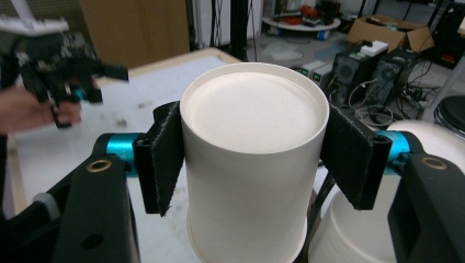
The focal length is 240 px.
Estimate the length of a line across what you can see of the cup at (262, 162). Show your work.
Actual span ≈ 5.2 cm
Endpoints: (186, 162), (317, 162)
Apparent span = 317 - 186 = 131 px
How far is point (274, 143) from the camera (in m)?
0.082
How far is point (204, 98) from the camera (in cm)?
9.9
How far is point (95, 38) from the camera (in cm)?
163.1
